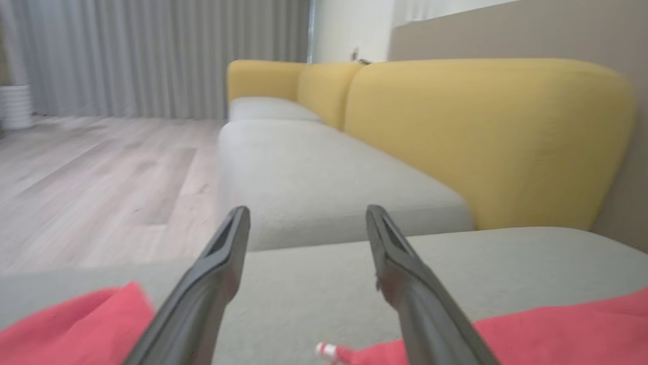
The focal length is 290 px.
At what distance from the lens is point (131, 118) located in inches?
117.79

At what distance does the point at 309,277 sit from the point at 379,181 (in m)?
0.434

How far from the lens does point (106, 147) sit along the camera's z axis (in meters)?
1.989

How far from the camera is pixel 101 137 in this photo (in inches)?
87.34

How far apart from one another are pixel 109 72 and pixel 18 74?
0.768 meters

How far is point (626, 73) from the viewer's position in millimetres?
732

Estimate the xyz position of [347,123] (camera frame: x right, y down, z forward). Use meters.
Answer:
(0.128, -0.318, 1.614)

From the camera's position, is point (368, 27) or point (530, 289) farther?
point (368, 27)

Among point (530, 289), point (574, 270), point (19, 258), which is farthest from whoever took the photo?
point (19, 258)

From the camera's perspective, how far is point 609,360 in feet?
0.760

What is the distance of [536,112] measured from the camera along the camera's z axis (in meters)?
0.649

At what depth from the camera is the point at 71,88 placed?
2.831m

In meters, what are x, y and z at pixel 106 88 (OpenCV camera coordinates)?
(-2.293, -0.997, 2.931)

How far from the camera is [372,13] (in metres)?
1.955

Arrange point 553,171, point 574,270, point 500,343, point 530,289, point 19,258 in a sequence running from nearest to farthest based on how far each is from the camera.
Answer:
point 500,343 < point 530,289 < point 574,270 < point 553,171 < point 19,258

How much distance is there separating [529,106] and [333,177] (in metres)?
0.457

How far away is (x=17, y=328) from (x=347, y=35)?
256.2 cm

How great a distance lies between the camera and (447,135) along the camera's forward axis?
0.883 metres

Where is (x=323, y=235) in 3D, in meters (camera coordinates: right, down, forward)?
(-0.001, 0.104, 0.576)

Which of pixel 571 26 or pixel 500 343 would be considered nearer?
pixel 500 343

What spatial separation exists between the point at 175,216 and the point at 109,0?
286.5cm

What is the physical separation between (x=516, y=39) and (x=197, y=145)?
2034 millimetres

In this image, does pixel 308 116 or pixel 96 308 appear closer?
pixel 96 308
